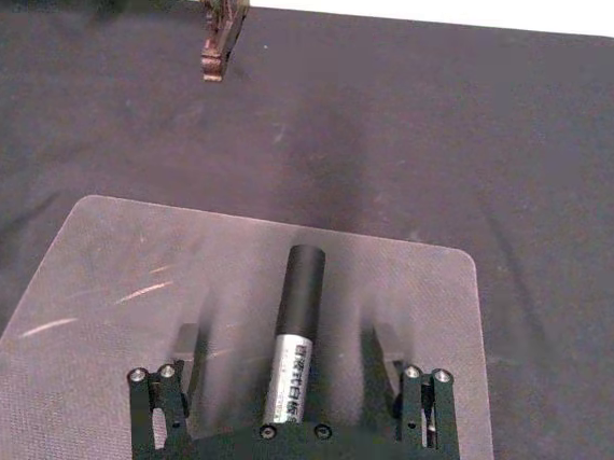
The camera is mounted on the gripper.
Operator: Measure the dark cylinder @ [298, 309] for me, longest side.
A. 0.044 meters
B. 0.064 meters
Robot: A
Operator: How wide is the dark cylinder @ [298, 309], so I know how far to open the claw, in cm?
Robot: 1.7 centimeters
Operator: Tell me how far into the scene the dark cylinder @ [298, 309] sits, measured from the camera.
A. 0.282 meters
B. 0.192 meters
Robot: B
